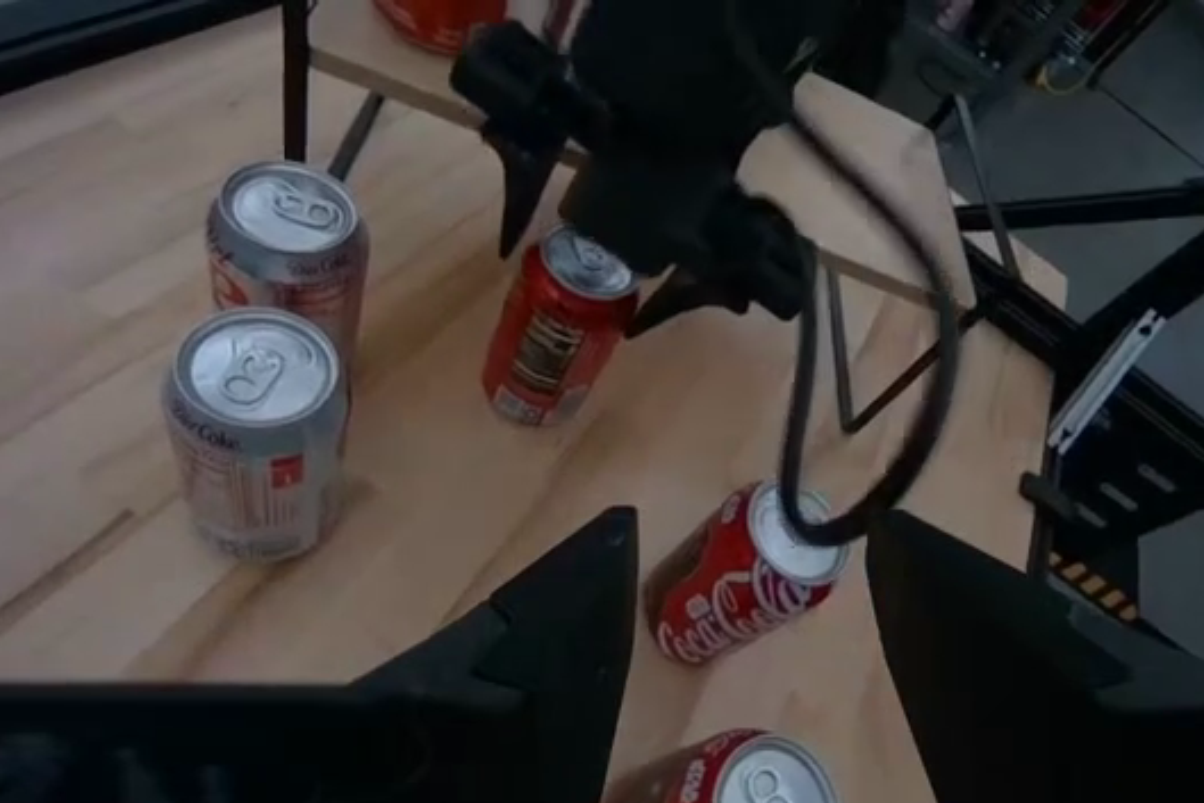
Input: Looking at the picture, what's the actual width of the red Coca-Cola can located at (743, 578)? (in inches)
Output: 2.4 inches
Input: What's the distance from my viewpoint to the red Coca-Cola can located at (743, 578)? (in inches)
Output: 13.1 inches
